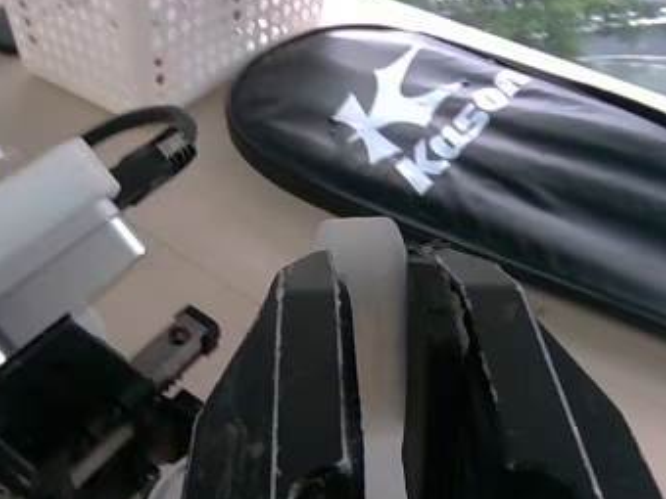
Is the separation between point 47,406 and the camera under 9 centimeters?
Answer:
nope
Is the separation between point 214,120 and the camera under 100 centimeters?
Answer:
yep
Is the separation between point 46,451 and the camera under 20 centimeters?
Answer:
yep
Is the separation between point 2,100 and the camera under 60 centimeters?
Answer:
yep
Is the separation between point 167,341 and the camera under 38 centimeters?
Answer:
yep
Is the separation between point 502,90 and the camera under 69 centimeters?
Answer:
yep
